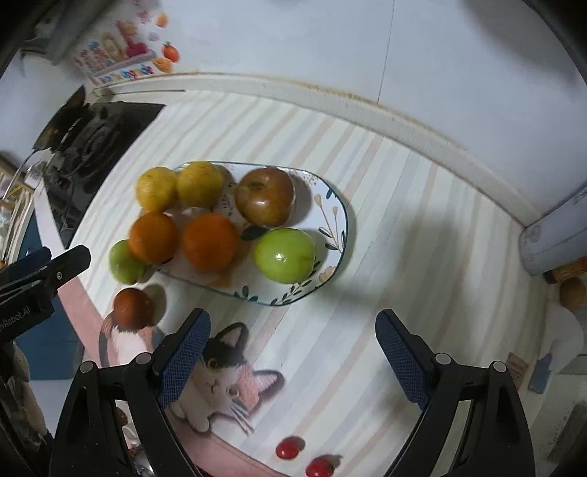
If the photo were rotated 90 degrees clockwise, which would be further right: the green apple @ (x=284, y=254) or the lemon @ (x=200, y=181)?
The lemon.
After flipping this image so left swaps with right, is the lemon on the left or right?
Right.
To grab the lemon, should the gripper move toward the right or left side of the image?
Left.
